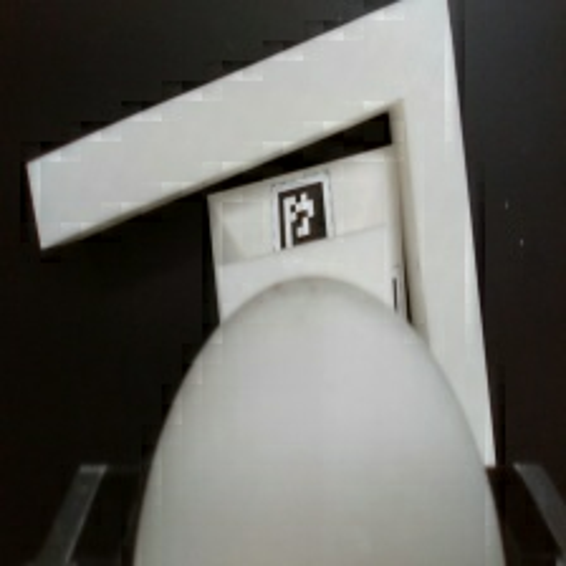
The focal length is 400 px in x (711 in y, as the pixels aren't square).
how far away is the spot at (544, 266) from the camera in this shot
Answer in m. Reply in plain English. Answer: The distance from the camera to the spot at (544, 266) comes out to 0.184 metres.
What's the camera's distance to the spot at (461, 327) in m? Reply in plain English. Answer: From the viewpoint of this photo, the spot at (461, 327) is 0.159 metres away.
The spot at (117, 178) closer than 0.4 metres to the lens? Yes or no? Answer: yes
